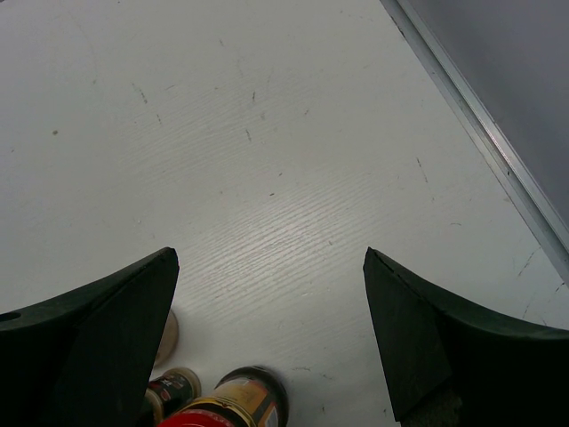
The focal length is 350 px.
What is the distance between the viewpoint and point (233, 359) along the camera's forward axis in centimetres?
31.4

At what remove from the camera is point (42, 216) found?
0.374 metres

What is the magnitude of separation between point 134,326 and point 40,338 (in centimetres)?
4.2

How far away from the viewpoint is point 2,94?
41.7 cm

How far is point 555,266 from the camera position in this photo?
28.9 centimetres

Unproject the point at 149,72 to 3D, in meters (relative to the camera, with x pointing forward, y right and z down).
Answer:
(0.391, -0.153, -0.166)

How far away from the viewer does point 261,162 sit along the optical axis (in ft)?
1.142

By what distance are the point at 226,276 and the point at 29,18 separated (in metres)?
0.419

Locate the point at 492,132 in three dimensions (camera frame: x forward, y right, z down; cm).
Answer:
(32.8, 19.7, -8.1)

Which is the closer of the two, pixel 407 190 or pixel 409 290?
pixel 409 290

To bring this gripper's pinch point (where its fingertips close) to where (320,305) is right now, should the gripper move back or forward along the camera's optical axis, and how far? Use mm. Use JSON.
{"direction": "forward", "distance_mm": 162}

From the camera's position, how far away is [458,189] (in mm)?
313

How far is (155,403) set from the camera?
243mm

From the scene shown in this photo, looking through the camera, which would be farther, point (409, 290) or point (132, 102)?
point (132, 102)

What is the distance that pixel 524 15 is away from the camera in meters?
0.282

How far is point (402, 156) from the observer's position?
328 mm

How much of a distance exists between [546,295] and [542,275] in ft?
0.055

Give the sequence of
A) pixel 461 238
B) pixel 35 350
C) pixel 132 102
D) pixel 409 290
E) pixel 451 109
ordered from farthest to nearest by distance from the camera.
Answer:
1. pixel 132 102
2. pixel 451 109
3. pixel 461 238
4. pixel 409 290
5. pixel 35 350

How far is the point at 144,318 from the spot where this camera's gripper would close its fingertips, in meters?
0.056

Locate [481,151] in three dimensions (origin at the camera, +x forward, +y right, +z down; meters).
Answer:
(0.318, 0.181, -0.062)

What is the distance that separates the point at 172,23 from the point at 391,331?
1.389 feet

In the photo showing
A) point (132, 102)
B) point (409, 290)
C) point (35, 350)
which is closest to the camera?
point (35, 350)

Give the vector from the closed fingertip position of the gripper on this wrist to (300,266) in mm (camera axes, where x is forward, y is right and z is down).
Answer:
(172, 21, 27)

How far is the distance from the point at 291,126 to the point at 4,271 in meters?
0.341

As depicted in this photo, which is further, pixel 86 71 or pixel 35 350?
pixel 86 71

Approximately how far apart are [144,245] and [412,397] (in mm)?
311

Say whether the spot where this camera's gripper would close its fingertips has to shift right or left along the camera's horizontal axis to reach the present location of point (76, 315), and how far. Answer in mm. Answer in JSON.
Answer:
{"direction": "left", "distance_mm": 41}
